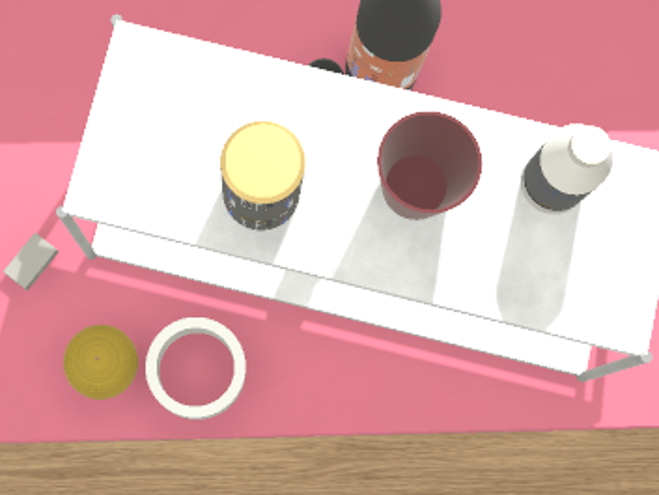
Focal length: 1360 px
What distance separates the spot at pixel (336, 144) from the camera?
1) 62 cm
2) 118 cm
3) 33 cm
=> 2
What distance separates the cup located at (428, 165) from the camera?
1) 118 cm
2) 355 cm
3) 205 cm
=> 1
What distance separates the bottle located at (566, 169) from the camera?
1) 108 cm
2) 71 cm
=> 1
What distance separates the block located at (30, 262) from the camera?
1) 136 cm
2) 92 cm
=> 1
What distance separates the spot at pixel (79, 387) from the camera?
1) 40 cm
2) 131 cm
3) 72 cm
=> 2
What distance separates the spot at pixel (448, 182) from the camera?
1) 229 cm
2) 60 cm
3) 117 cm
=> 3
